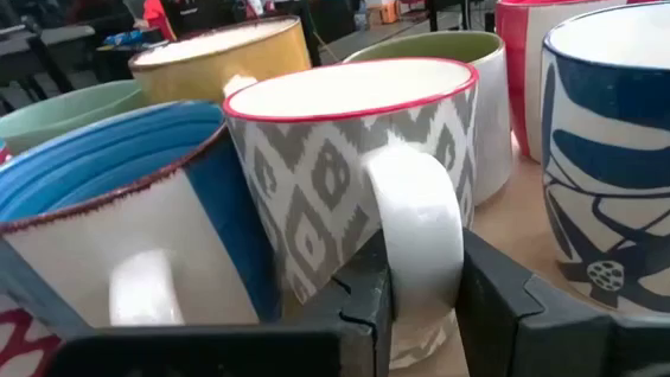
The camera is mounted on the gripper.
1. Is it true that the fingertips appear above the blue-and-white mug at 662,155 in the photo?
No.
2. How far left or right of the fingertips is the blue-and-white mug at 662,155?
About 67 millimetres right, I think.
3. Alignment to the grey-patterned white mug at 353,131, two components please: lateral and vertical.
Slide 19 millimetres left and 34 millimetres up.
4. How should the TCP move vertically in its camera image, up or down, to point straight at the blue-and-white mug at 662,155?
In the picture, up.
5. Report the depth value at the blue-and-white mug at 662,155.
It's roughly 108 millimetres from the lens.
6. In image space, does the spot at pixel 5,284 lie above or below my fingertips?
The spot at pixel 5,284 appears below the fingertips in the image.
